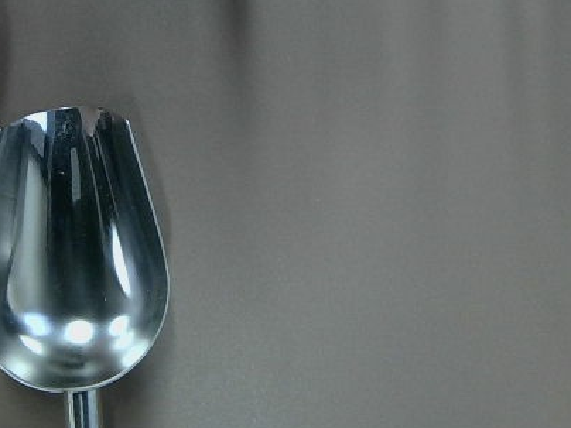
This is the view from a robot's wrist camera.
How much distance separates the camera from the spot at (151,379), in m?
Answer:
0.371 m
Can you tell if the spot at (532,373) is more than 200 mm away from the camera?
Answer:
yes
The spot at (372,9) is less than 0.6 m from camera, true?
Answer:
yes
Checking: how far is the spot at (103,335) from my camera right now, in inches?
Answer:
13.2 in
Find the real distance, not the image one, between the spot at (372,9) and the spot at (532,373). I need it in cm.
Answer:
22.8 cm
